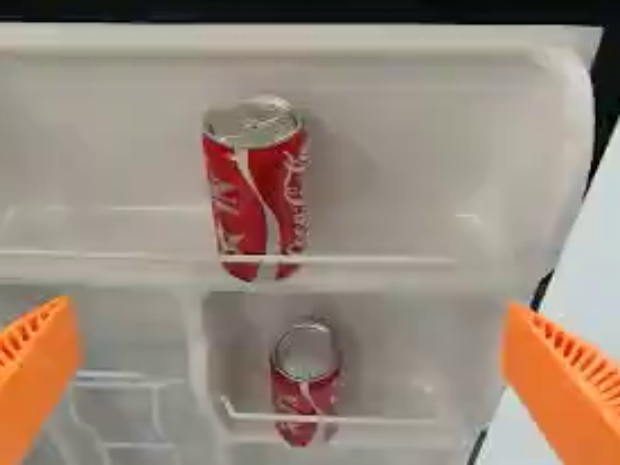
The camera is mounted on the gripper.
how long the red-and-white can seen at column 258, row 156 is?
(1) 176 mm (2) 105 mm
(2)
